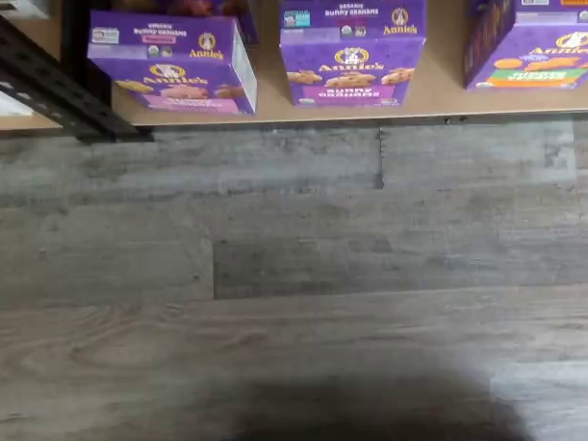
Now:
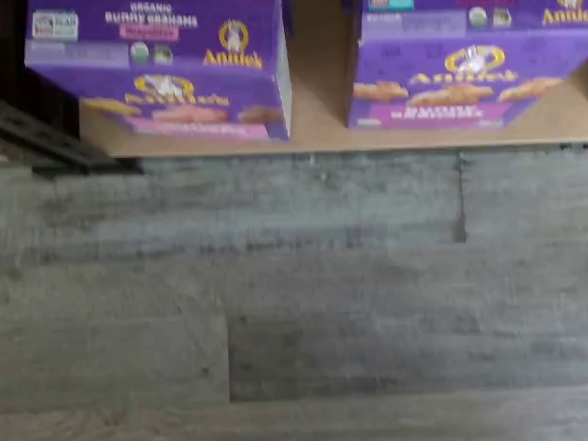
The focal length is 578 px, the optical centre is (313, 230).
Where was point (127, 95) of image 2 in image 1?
[145, 78]
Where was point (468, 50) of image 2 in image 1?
[345, 50]
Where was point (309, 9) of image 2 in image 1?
[268, 23]
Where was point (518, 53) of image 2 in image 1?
[374, 52]
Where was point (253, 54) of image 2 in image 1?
[218, 51]
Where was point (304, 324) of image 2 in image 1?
[267, 246]
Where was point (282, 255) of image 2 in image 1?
[252, 198]
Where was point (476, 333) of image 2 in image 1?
[389, 251]
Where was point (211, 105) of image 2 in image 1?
[196, 84]
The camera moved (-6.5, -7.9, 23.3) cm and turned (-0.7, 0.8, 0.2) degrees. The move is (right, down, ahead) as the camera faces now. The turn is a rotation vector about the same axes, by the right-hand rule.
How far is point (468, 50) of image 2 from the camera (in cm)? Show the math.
Same point in image 1: (345, 50)
Lens distortion: small
Corrected for the turn = (345, 50) rotated by (0.7, -0.8, -0.2) degrees = (336, 42)
Shift in x = 336 - 468 = -132 px
Pixels from centre = 336 - 313 = 23 px
Depth = (focal length * move right - pixels from centre * move ahead) / shift = (578 * (-6.5) - 23 * 23.3) / (-132) = (-3757 - 535.9) / (-132) = -4292.9 / (-132) = 32.5 cm
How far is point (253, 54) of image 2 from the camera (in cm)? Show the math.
Same point in image 1: (218, 51)
Lens distortion: small
Corrected for the turn = (218, 51) rotated by (0.7, -0.8, -0.2) degrees = (209, 43)
Shift in x = 209 - 253 = -44 px
Pixels from centre = 209 - 313 = -104 px
Depth = (focal length * move right - pixels from centre * move ahead) / shift = (578 * (-6.5) - (-104) * 23.3) / (-44) = (-3757 - (-2423.2)) / (-44) = -1333.8 / (-44) = 30.3 cm
